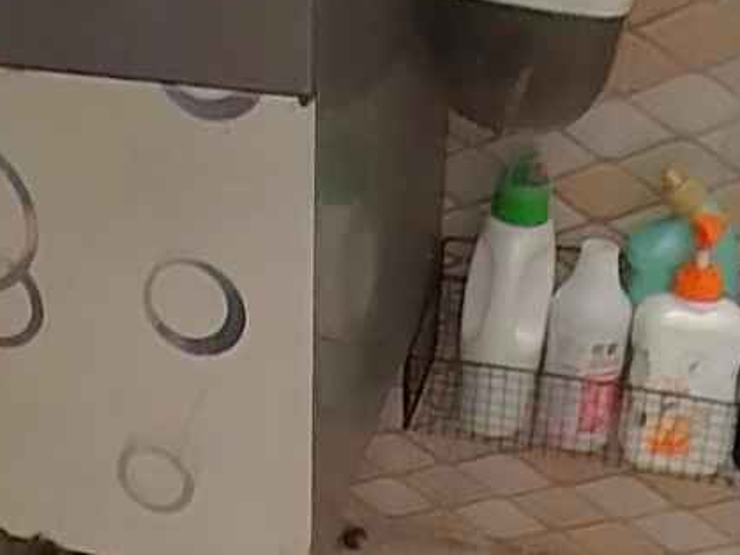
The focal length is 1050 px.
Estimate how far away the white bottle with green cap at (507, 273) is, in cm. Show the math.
Endpoints: (535, 144), (483, 436)
Actual span ≈ 25.0 cm
Span in the image = sqrt((535 - 483)^2 + (436 - 144)^2) = 297 px
Distance = focal length * actual span / span in the image = 1050 * 25.0 / 297 = 88.4 cm
